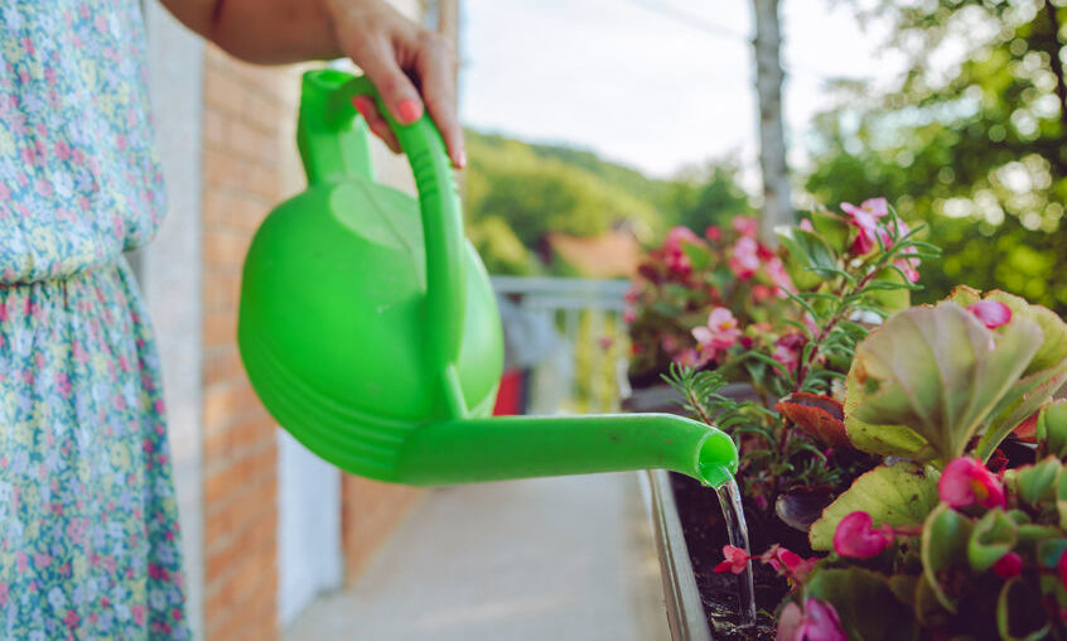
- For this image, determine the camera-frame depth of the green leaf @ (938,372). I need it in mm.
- 515 millimeters.
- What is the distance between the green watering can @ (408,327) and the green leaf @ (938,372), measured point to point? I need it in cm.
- 40.4 centimeters.
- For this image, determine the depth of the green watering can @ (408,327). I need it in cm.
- 80.1 centimeters.
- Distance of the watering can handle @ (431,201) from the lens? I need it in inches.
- 30.7 inches.
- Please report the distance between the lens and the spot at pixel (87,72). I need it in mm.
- 857 millimeters.
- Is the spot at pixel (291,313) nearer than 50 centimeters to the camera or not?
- No.
